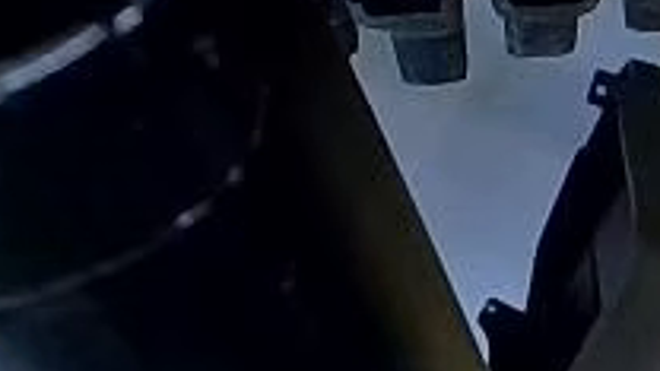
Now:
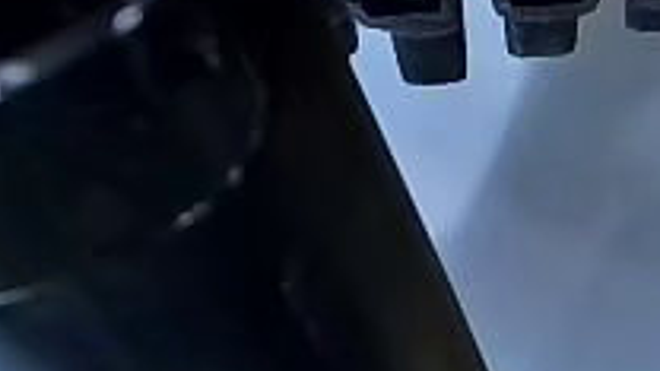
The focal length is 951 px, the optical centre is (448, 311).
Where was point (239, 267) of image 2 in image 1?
on the gripper
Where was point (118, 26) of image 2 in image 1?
on the gripper
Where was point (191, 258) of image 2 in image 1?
on the gripper
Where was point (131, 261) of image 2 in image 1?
on the gripper
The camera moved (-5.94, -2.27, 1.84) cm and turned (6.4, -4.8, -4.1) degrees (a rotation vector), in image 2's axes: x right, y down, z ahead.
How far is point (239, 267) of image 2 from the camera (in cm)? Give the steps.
Match in image 1: it moves with the camera, so can't triangulate
Depth: about 5.2 cm
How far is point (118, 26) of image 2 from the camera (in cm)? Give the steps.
Match in image 1: it moves with the camera, so can't triangulate
Depth: about 4.5 cm
